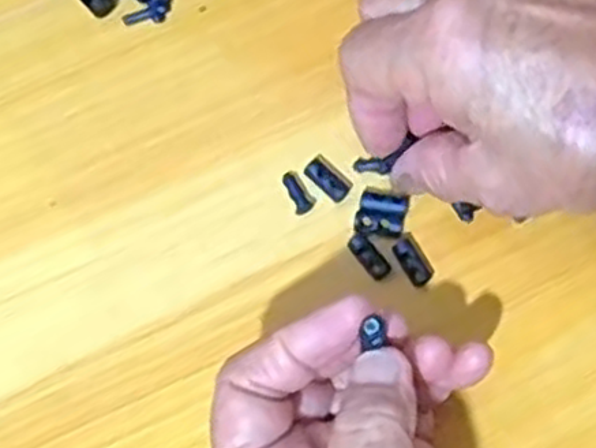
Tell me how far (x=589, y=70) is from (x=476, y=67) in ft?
0.107

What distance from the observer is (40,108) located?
0.373 meters

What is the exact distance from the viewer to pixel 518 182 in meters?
0.275

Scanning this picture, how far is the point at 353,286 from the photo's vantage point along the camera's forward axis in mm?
341

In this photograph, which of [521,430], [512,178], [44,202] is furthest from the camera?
[44,202]

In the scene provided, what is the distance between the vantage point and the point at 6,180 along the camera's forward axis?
1.204ft

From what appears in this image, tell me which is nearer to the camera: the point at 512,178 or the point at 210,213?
the point at 512,178

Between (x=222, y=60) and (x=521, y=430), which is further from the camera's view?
(x=222, y=60)

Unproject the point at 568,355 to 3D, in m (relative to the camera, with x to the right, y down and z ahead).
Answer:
(0.102, 0.050, 0.329)

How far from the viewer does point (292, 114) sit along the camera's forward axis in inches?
14.24

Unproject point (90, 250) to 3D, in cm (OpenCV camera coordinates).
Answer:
(-7.9, 1.0, 35.7)

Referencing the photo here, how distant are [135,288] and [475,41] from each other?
6.53 inches

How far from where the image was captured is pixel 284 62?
368 mm

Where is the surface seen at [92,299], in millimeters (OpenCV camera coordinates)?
(-77, 29, 353)

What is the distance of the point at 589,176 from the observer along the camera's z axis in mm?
260

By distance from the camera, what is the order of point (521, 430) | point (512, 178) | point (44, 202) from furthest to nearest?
point (44, 202) > point (521, 430) > point (512, 178)

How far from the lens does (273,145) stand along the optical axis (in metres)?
0.359

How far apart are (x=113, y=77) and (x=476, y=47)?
16.8cm

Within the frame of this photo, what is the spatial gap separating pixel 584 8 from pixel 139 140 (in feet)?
0.595

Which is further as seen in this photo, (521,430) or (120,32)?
(120,32)

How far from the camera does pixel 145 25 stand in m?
0.375

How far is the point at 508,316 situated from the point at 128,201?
0.153 metres

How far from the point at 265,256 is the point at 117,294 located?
5.8 cm
